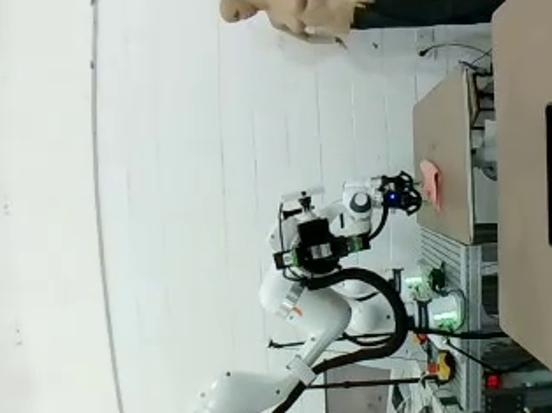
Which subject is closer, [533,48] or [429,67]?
[533,48]

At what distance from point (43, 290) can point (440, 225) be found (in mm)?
2300

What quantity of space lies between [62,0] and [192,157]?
49.12 inches

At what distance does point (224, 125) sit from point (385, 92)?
95.2 cm

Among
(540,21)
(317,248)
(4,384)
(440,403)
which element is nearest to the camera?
(540,21)

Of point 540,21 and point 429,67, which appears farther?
point 429,67

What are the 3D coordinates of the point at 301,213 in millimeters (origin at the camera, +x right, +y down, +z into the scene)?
(42, 12, 1074)

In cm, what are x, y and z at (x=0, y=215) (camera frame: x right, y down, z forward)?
(-161.4, 0.9, 349.1)

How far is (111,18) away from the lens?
352.9 centimetres

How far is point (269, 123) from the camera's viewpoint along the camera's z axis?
11.803 ft

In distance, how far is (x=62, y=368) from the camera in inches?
138.53

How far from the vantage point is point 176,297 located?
356.9 cm

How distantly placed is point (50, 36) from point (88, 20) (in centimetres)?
24.4

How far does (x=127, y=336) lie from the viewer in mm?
3545

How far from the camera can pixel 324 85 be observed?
361.9cm

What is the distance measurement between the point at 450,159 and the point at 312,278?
4.298ft

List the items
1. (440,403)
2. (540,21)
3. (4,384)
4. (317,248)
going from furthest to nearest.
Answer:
(4,384)
(440,403)
(317,248)
(540,21)

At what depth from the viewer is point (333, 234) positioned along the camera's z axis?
1.048 meters

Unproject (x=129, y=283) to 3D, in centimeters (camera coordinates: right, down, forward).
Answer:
(-84.3, 41.9, 354.4)

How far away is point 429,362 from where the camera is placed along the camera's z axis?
7.700 feet

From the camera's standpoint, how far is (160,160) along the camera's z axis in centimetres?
355.4

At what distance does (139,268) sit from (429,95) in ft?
6.201

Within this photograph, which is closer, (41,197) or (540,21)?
(540,21)
